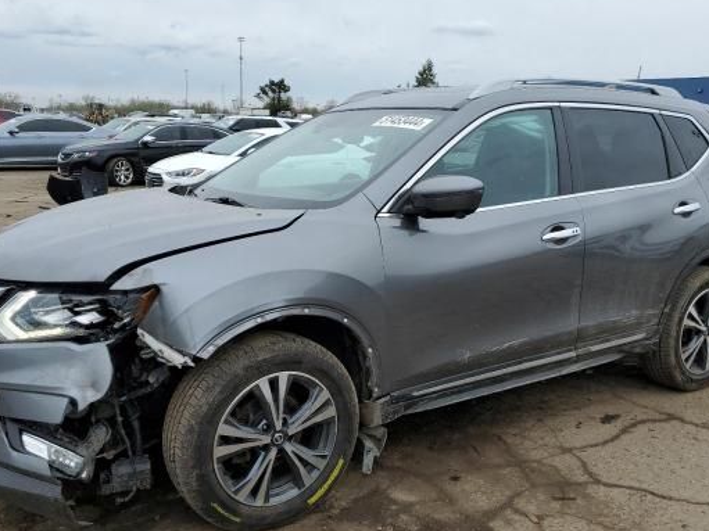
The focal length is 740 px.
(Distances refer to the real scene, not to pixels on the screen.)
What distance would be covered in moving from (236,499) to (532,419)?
1899 mm

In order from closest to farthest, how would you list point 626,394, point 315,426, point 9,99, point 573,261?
point 315,426 < point 573,261 < point 626,394 < point 9,99

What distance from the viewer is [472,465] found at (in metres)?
3.49

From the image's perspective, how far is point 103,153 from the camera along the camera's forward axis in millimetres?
14905

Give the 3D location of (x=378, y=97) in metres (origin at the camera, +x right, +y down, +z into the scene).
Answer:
(0.13, -0.93, 4.14)

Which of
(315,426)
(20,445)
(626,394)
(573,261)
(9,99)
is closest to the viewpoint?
(20,445)

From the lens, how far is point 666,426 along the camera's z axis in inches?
157

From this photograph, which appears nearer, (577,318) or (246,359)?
(246,359)

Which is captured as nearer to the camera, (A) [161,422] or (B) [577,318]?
(A) [161,422]

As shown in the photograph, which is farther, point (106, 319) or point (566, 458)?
point (566, 458)

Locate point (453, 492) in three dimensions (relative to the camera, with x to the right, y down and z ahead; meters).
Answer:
(0.44, 1.01, 3.23)

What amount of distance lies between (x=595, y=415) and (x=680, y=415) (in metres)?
0.48

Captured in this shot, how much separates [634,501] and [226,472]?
5.79 feet

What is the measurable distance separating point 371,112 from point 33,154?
670 inches

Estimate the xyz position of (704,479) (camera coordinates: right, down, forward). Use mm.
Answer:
(1620, 990, 3399)

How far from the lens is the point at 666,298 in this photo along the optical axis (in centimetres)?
410

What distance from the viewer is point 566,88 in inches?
151

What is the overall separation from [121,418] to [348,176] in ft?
4.70

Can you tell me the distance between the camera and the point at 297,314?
9.11 feet

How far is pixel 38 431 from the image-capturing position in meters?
2.52

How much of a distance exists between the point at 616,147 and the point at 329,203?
1725 millimetres

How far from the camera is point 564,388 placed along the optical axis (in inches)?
177

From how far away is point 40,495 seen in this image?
97.5 inches
